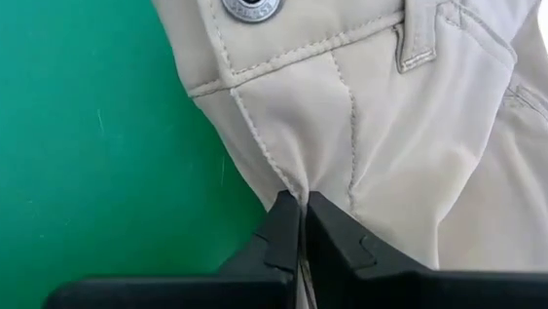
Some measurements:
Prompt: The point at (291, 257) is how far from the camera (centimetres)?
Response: 6.3 cm

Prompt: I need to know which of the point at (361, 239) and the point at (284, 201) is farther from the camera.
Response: the point at (284, 201)

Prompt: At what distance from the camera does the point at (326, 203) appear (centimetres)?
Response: 9.4 cm

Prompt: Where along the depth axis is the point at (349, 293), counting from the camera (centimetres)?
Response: 6.2 cm

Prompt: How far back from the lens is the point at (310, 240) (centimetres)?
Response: 9.0 cm

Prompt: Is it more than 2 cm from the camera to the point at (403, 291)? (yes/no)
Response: yes

